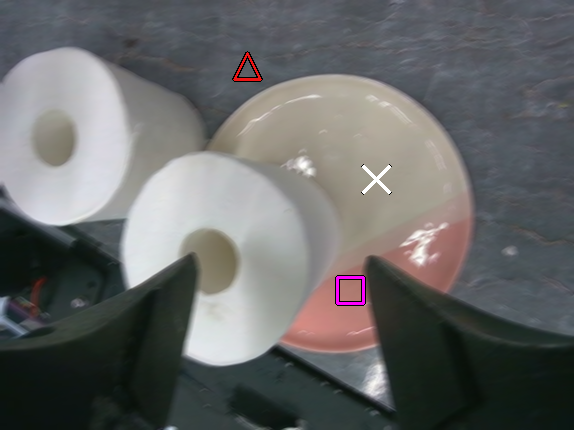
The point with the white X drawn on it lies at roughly 26 cm from the camera.
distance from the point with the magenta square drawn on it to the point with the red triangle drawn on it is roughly 20 cm
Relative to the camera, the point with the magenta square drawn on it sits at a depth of 27 cm.
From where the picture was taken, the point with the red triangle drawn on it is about 29 cm away.
